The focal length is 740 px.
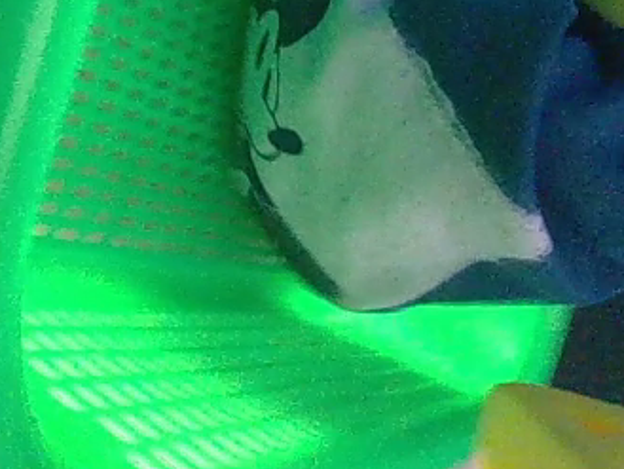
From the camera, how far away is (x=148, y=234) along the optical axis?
9.78 inches

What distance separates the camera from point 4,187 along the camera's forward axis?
71 millimetres

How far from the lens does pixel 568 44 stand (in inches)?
7.39

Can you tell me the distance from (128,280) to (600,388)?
54.8 cm

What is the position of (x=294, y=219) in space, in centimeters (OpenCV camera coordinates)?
(-0.7, -0.6, 26.3)

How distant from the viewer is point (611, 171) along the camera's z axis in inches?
7.60

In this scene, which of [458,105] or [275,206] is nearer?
[458,105]

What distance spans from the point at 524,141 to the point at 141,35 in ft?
0.388

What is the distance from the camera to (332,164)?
0.239 metres

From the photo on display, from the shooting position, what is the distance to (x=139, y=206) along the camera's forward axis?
0.796 feet

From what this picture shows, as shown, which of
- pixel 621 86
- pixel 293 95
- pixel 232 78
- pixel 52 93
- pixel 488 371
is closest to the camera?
pixel 52 93

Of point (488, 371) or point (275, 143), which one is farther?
point (488, 371)

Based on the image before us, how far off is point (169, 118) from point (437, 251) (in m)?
0.096

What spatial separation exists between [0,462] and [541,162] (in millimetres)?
155

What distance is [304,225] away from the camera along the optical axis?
0.856ft

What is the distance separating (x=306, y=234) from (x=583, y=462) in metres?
0.189

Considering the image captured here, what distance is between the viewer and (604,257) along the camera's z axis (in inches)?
8.33

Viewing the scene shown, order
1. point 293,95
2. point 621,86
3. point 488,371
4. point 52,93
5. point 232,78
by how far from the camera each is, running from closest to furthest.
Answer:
point 52,93 → point 621,86 → point 293,95 → point 232,78 → point 488,371

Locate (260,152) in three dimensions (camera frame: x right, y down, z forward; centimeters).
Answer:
(-1.8, -2.9, 26.3)

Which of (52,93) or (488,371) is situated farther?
(488,371)

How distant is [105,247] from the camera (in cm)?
23.3

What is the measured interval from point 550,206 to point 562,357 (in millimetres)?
532

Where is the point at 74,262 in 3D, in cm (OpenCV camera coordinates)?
(-7.3, 0.9, 22.2)
